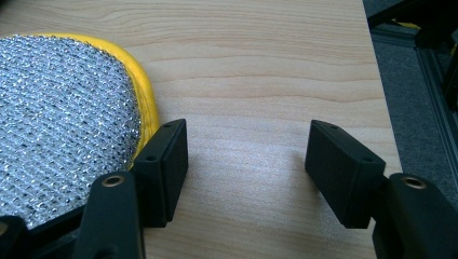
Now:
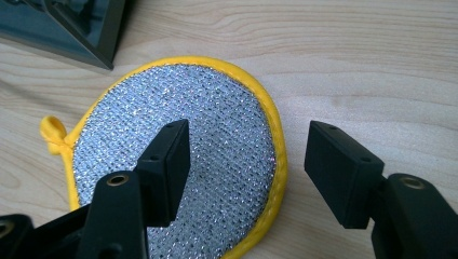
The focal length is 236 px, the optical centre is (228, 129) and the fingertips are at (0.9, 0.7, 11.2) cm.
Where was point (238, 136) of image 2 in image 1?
[91, 100]
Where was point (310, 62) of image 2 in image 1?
[197, 49]
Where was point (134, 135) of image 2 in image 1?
out of view
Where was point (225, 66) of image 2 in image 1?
[96, 41]
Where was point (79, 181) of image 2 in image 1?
out of view
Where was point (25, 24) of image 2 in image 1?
out of view
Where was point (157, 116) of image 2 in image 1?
out of view
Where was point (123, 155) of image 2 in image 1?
out of view
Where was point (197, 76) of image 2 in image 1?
[52, 45]
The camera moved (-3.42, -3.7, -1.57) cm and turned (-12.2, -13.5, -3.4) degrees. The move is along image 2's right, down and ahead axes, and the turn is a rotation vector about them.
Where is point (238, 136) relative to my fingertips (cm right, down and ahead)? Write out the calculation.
Same point in image 1: (91, 100)
Lens distortion: small
With the camera's turn undone = (91, 100) rotated by (12.2, 13.5, 3.4) degrees = (156, 46)
Shift in y = 46 - 136 = -90 px
Pixels from centre = 46 - 129 = -83 px
Depth = (focal length * move down - pixels from centre * move ahead) / shift = (236 * (-3.7) - (-83) * (-1.57)) / (-90) = (-873.2 - 130.31) / (-90) = -1003.51 / (-90) = 11.2 cm
Right of the camera = (x - centre x) * depth / focal length = (238 - 228) * 11.2 / 236 = 0.5 cm
Down from the camera = (y - centre y) * depth / focal length = (136 - 129) * 11.2 / 236 = 0.3 cm
From the fingertips = (right, down, depth) - fingertips = (0.5, 0.3, 11.2) - (0.9, 0.7, 11.2) = (-0.4, -0.4, 0.0) cm
Between the fingers? yes
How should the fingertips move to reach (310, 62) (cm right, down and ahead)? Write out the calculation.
Same point in image 1: (197, 49)
Lens distortion: small
With the camera's turn undone = (197, 49) rotated by (12.2, 13.5, 3.4) degrees = (260, -13)
Shift in y = -13 - 62 = -75 px
Pixels from centre = -13 - 129 = -142 px
Depth = (focal length * move down - pixels from centre * move ahead) / shift = (236 * (-3.7) - (-142) * (-1.57)) / (-75) = (-873.2 - 222.94) / (-75) = -1096.14 / (-75) = 14.6 cm
Right of the camera = (x - centre x) * depth / focal length = (310 - 228) * 14.6 / 236 = 5.1 cm
Down from the camera = (y - centre y) * depth / focal length = (62 - 129) * 14.6 / 236 = -4.1 cm
From the fingertips = (right, down, depth) - fingertips = (5.1, -4.1, 14.6) - (0.9, 0.7, 11.2) = (4.2, -4.8, 3.4) cm
Between the fingers? no
